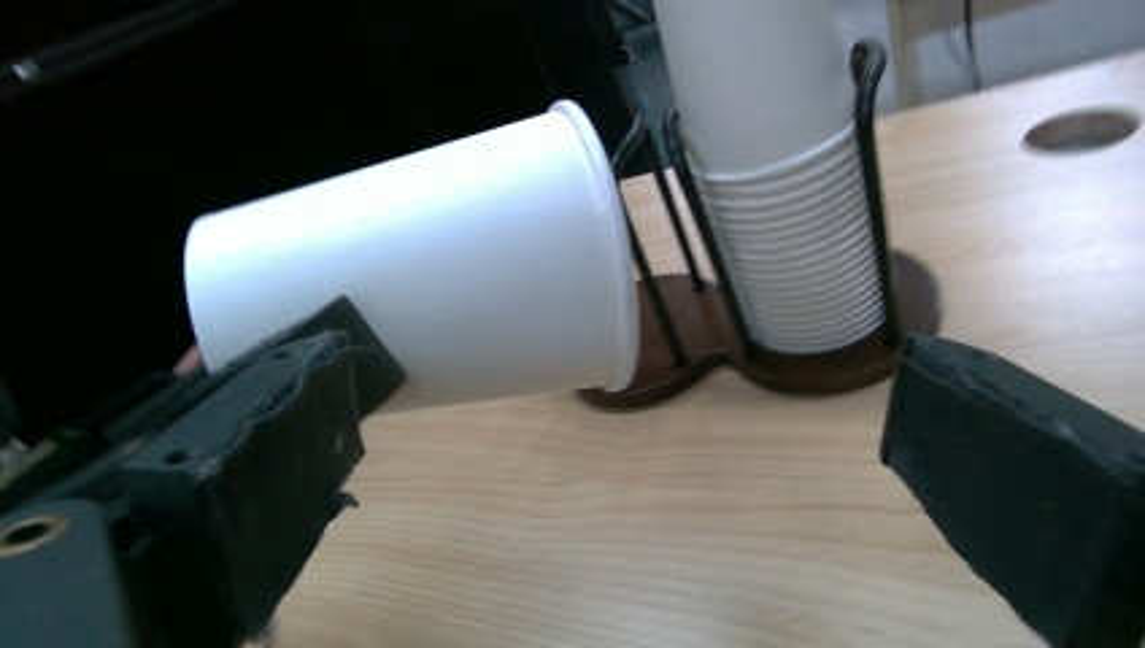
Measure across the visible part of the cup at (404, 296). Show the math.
Physical span: about 9.7 cm
Endpoints: (202, 353), (626, 235)
Span in pixels = sqrt((626 - 202)^2 + (353 - 235)^2) = 440 px
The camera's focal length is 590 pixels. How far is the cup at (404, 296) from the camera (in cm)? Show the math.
Distance from the camera = focal length * physical span / span in pixels = 590 * 9.7 / 440 = 13.0 cm
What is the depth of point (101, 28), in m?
0.953
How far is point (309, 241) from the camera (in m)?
0.126
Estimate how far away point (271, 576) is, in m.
0.069
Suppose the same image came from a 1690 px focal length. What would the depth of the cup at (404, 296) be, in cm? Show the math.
Distance from the camera = focal length * physical span / span in pixels = 1690 * 9.7 / 440 = 37.3 cm
